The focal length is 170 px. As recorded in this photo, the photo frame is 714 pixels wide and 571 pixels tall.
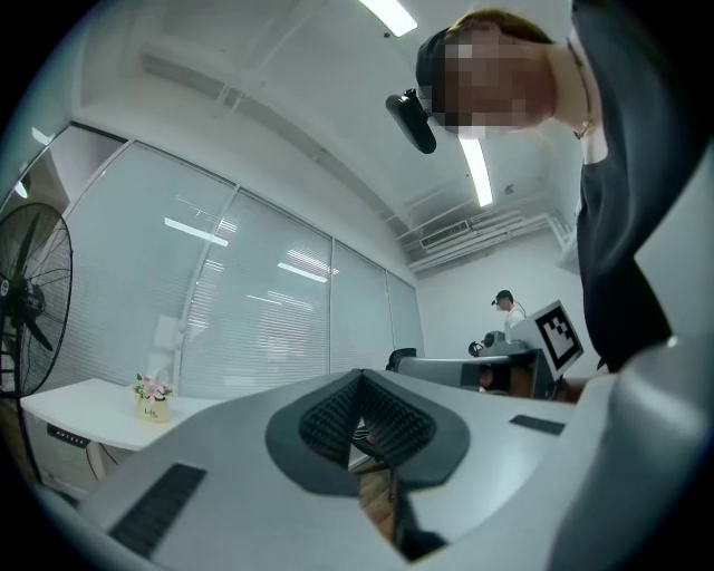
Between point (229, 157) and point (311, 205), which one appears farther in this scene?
point (311, 205)

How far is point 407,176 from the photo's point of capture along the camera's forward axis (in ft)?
6.439

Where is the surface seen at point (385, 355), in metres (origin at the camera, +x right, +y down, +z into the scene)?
(0.294, 0.762, 1.775)

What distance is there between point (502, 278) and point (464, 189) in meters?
1.528

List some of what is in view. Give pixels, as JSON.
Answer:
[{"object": "small flower pot", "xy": [153, 398]}]

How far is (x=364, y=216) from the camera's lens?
231.8cm

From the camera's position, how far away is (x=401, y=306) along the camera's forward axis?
240.1 centimetres

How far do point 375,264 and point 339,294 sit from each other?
0.834 meters

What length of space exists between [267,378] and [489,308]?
2.933m

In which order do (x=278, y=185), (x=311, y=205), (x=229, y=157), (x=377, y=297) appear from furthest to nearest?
(x=377, y=297) → (x=311, y=205) → (x=278, y=185) → (x=229, y=157)

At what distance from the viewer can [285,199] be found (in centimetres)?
132.2

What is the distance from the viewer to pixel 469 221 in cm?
225.4

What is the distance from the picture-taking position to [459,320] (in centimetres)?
245.1

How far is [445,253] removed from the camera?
2.532m

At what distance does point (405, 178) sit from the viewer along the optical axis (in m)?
1.998

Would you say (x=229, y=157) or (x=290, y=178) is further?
(x=290, y=178)

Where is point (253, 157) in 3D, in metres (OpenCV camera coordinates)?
(-0.931, -1.145, 1.130)

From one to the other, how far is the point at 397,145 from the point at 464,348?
291.1 cm
